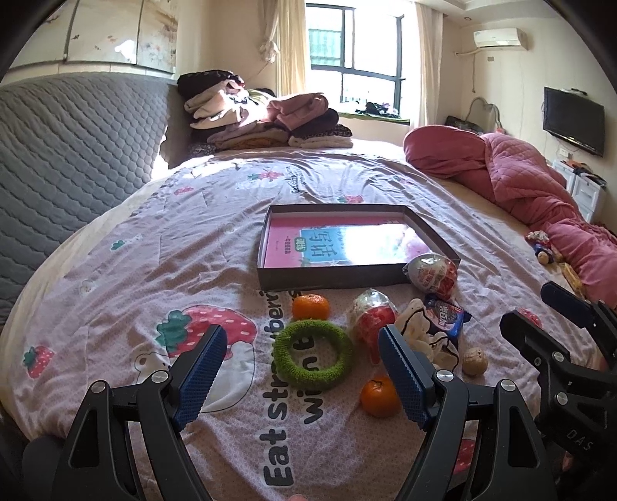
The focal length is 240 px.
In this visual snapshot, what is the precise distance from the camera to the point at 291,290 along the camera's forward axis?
1.015 ft

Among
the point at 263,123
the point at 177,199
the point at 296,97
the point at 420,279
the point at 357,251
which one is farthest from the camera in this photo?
the point at 263,123

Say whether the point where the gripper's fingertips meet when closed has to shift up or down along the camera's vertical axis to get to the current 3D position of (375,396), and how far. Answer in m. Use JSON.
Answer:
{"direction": "down", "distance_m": 0.074}

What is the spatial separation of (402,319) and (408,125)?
330.5cm

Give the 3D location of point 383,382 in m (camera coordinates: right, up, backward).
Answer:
(0.067, -0.101, -0.178)

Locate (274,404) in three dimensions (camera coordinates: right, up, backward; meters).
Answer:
(-0.027, -0.124, -0.183)

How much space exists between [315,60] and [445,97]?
1911mm

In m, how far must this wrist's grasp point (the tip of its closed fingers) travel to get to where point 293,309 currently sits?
0.12

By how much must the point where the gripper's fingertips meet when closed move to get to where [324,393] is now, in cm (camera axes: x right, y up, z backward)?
(1.8, -8.4, -6.5)

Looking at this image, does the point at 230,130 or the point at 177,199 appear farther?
the point at 230,130

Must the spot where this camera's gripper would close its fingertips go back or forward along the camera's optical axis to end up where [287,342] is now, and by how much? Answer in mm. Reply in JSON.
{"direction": "forward", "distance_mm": 86}

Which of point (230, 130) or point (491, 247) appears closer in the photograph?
point (491, 247)

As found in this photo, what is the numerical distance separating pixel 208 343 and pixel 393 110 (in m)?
3.68

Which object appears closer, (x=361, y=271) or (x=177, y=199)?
(x=361, y=271)

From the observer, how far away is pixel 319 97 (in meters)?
1.12

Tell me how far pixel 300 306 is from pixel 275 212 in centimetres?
28.6

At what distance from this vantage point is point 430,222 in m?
0.50

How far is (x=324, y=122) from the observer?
1.19 m

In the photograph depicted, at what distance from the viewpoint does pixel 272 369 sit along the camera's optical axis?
215mm

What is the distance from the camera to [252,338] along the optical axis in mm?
239

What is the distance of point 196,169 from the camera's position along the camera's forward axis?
0.82 meters

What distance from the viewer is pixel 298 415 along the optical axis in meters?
0.18

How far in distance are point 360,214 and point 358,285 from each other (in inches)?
9.17

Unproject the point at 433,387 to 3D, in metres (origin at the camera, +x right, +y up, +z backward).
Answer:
(0.045, -0.043, -0.066)

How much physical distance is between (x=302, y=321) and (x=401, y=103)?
3971mm

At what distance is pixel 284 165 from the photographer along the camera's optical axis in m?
0.82

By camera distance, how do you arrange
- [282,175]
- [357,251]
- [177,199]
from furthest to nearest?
1. [282,175]
2. [177,199]
3. [357,251]
